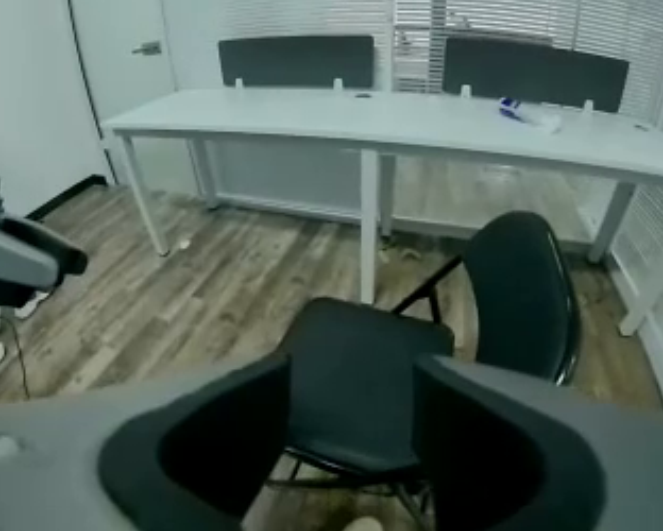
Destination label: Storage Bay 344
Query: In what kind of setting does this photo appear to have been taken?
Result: An office with wood-look flooring
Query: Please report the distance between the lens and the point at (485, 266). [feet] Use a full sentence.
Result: From the lens, the point at (485, 266) is about 1.7 feet away.
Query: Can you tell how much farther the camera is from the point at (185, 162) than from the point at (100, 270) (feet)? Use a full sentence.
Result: Taking the point at (100, 270) as the reference, the point at (185, 162) is farther away by 1.1 feet.
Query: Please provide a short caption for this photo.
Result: Black chair facing a long white desk
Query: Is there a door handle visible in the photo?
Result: Yes, there is.
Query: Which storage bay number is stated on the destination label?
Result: 344
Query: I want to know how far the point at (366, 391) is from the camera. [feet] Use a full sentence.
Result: Judging by eye, the point at (366, 391) is 2.2 feet from the camera.
